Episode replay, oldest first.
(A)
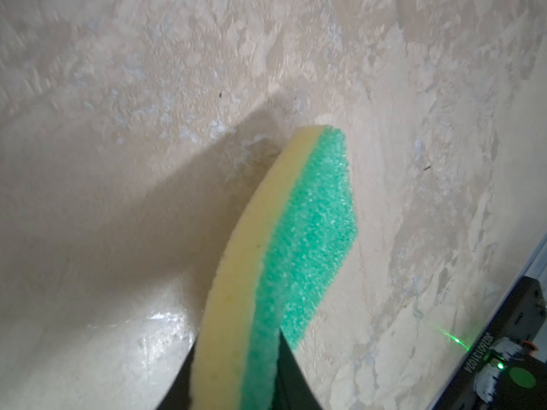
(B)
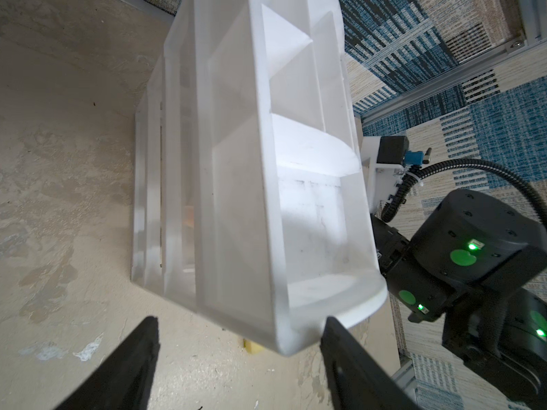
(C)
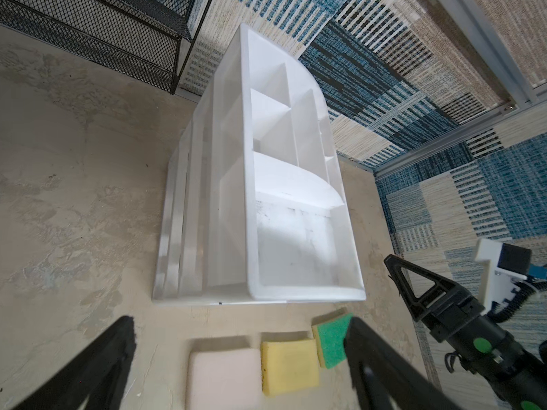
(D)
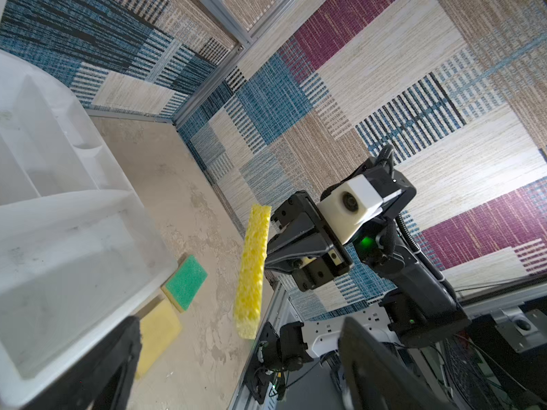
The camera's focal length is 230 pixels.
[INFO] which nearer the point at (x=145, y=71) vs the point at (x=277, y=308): the point at (x=145, y=71)
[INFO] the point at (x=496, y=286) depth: 0.776 m
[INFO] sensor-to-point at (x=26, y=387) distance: 0.096 m
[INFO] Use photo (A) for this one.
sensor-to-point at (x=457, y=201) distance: 0.213 m
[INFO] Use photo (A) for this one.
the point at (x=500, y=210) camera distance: 0.249 m
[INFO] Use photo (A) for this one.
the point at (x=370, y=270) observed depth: 0.176 m
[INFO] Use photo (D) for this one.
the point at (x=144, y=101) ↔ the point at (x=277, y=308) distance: 0.769 m
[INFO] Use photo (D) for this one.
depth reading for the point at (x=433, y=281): 0.376 m
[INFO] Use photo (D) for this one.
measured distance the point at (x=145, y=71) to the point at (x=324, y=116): 0.543 m
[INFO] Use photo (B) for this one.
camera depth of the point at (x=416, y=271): 0.251 m
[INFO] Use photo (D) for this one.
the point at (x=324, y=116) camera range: 0.757 m
